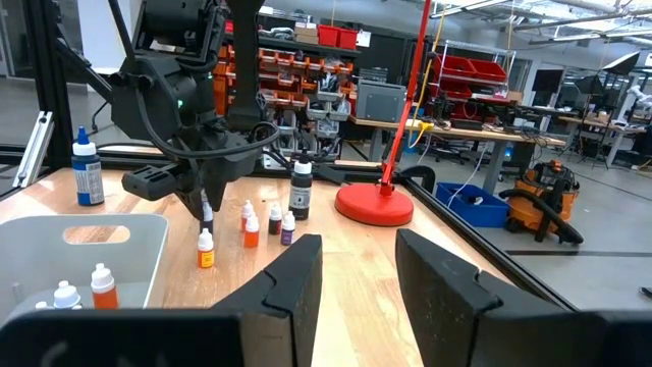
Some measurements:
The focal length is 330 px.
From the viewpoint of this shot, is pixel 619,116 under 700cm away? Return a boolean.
true
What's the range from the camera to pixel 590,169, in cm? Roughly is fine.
512
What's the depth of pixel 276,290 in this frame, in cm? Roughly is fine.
6
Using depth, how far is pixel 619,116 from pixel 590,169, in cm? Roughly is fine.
96
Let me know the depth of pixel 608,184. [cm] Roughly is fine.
489
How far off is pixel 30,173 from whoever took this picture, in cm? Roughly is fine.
55
